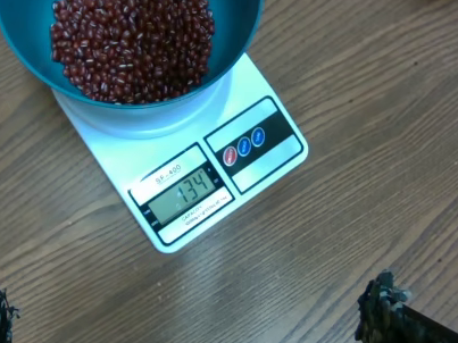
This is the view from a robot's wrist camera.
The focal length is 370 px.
<question>State whether the white scale at (261, 99) appears left or right of the gripper.
A. left B. right</question>
<answer>B.</answer>
<question>How far is the white scale at (261, 99) in front of your fingers, counting only the gripper's forward direction?
A. 65.8 cm B. 39.1 cm C. 13.8 cm D. 23.2 cm</question>
<answer>D.</answer>
